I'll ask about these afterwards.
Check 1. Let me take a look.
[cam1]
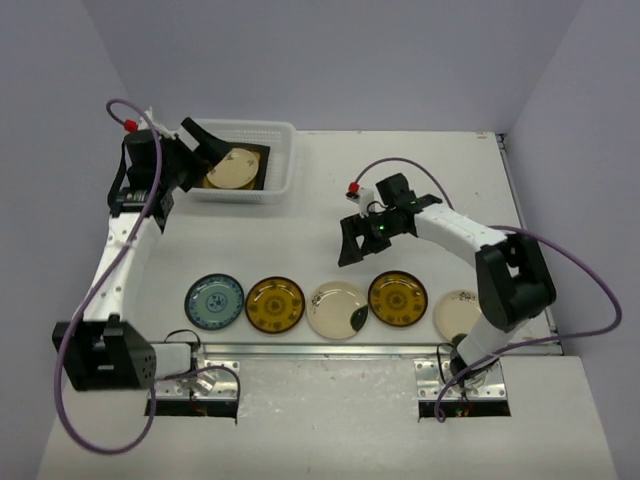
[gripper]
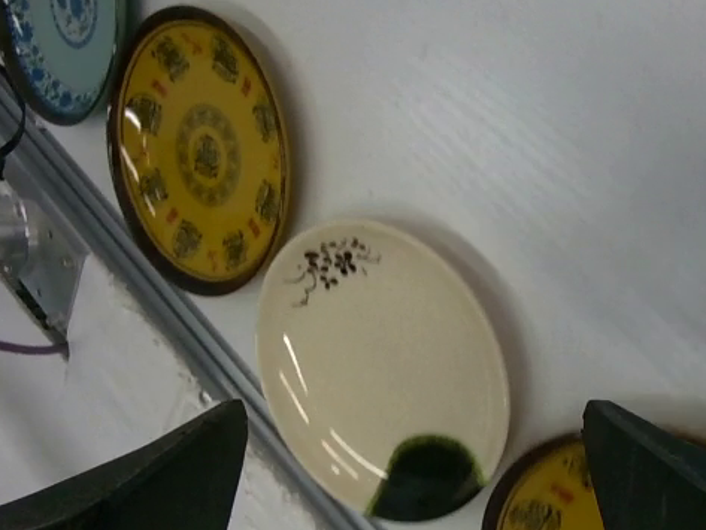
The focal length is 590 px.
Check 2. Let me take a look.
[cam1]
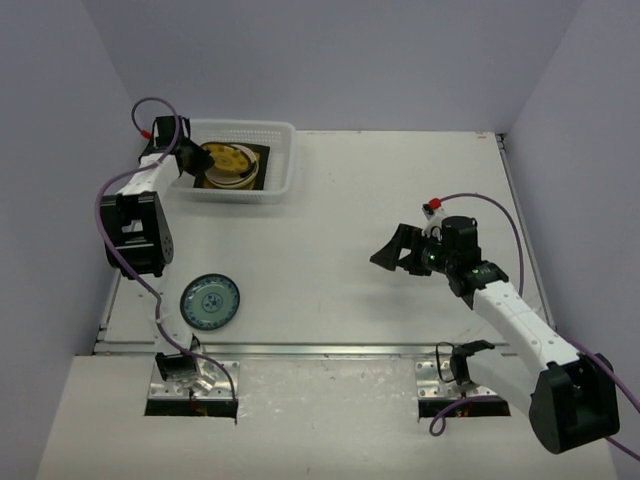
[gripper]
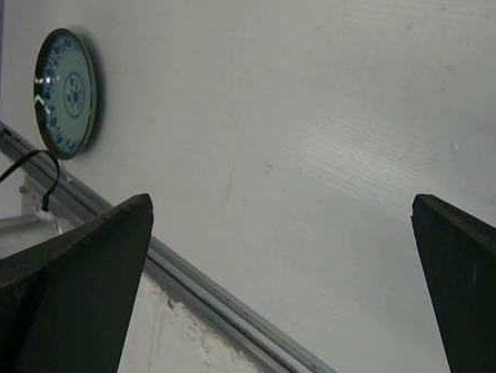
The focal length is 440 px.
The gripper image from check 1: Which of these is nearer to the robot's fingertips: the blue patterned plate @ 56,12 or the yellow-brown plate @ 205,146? Pretty sure it's the yellow-brown plate.
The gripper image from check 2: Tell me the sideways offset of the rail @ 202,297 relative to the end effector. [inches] Maybe 2.7in left.
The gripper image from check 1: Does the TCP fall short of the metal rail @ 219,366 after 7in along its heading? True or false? false
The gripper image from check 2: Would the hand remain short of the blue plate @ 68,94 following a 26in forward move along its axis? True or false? false
